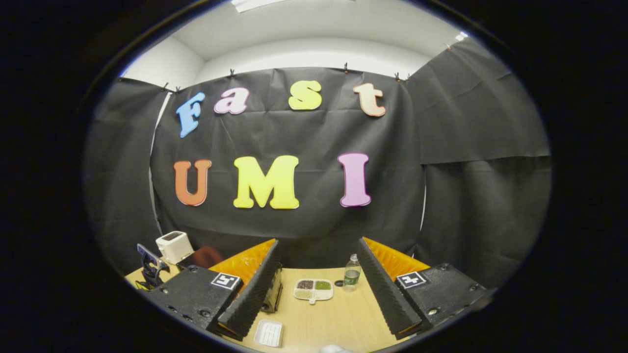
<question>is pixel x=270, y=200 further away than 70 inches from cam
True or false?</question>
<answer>False</answer>
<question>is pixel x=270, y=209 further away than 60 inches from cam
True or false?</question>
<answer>False</answer>
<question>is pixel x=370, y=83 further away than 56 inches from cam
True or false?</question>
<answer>False</answer>
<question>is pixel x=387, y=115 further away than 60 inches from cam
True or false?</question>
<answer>False</answer>
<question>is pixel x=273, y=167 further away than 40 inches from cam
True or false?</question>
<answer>False</answer>
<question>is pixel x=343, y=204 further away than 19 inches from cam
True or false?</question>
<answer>True</answer>
